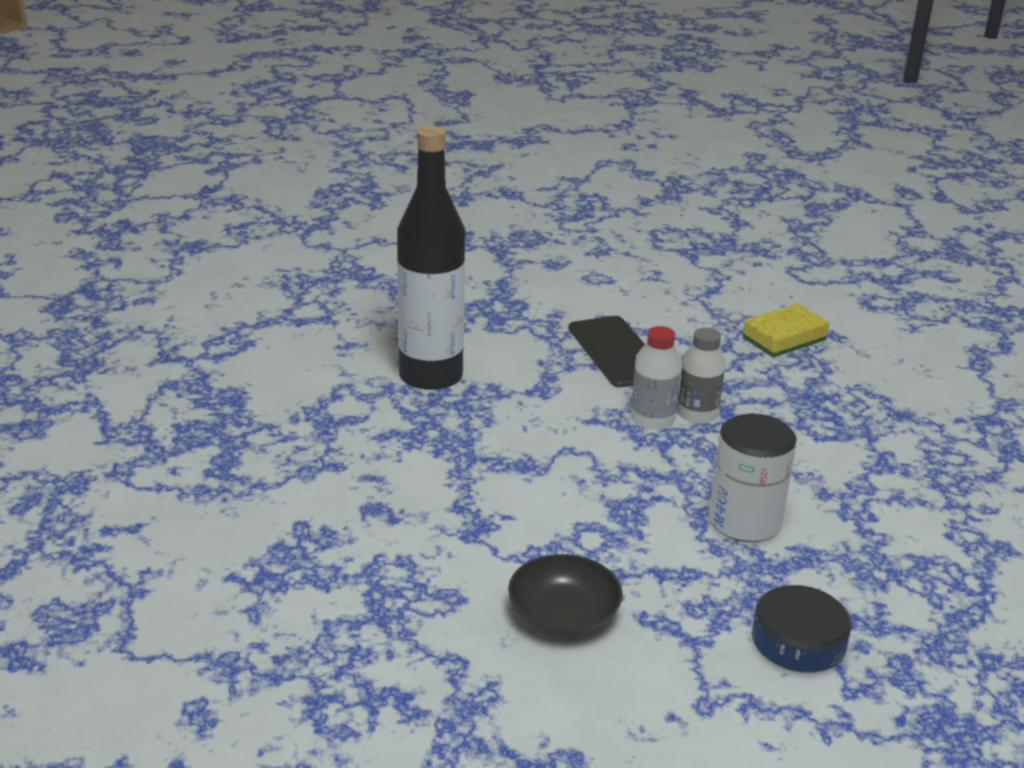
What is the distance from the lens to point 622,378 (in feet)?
5.192

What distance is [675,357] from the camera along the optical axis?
147.4 cm

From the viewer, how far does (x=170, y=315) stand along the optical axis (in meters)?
1.692

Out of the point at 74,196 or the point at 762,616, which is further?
the point at 74,196

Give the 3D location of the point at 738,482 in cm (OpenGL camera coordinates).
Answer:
(21.9, -9.5, -130.5)

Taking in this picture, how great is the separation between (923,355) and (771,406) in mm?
244

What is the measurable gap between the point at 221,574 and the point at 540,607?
303mm

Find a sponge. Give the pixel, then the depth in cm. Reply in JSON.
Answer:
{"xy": [785, 330], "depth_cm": 165.5}

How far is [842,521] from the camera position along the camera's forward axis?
1.375m

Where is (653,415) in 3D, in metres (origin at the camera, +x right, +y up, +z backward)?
(0.157, -0.035, -1.497)

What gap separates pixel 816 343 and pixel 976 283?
0.310 m

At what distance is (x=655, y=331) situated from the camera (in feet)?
4.830

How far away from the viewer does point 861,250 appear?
191.5cm

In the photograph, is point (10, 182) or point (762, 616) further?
point (10, 182)

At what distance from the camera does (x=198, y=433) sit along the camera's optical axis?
147.2 cm

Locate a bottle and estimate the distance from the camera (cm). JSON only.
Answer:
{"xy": [431, 275], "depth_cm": 148.4}

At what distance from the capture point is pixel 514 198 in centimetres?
202.9

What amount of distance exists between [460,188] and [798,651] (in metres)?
1.080

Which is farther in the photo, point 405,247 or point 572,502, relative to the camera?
point 405,247
